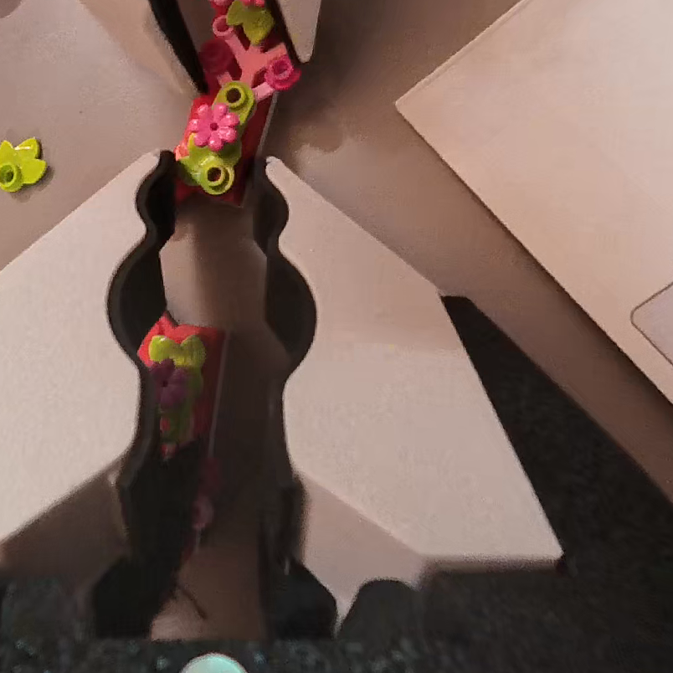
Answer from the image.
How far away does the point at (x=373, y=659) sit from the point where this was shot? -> Approx. 2.3 inches.
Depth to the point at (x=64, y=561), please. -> Approx. 2.7 inches.
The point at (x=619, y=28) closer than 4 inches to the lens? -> No.
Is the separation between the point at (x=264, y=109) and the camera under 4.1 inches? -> No.
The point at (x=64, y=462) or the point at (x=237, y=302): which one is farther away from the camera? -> The point at (x=237, y=302).
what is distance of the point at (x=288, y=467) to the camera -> Approx. 2.9 inches.
